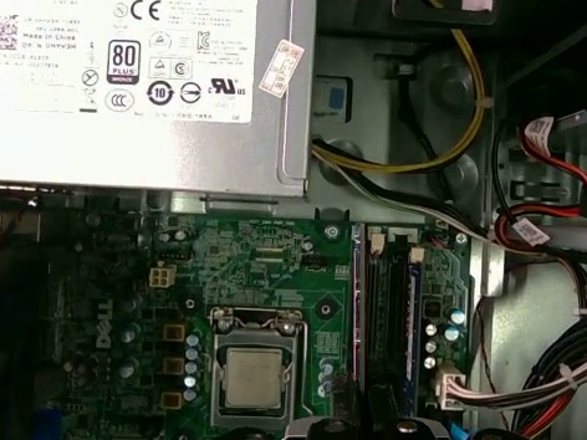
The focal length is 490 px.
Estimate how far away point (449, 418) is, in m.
0.263
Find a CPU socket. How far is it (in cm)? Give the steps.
Position in the image: (255, 342)
Edge pixels: (213, 369), (297, 369)
Size in the image = 297 - 213 = 84 px
Real size ≈ 4.6 cm
Depth = focal length · real size / size in the image = 490 · 4.6 / 84 = 26.8 cm
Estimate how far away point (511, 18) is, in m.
0.232
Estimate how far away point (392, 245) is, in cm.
27.3
